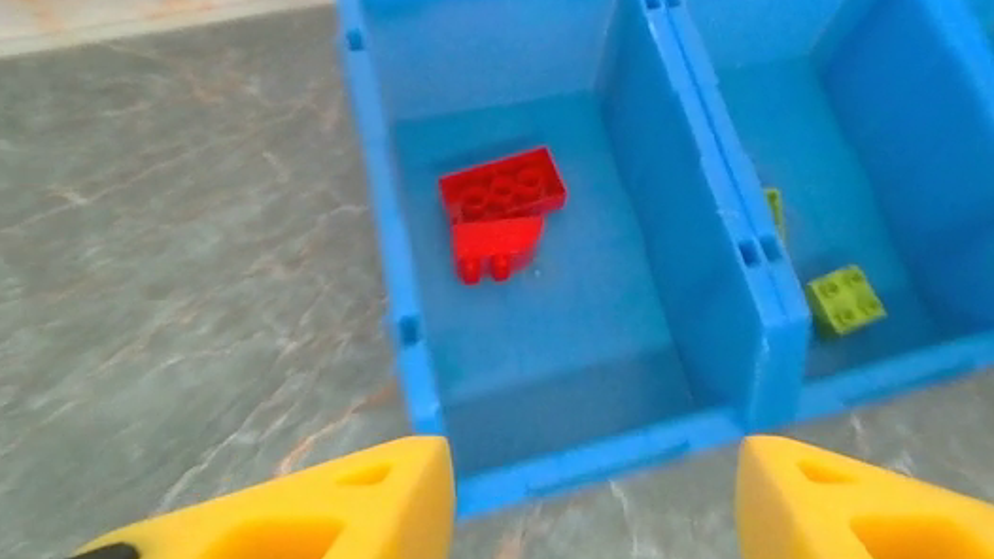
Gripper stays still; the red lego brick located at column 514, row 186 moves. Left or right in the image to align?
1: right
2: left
1
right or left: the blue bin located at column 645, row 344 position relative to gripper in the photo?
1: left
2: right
2
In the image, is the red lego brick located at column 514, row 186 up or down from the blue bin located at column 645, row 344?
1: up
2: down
1
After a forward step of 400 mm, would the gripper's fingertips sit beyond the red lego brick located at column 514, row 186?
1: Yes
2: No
1
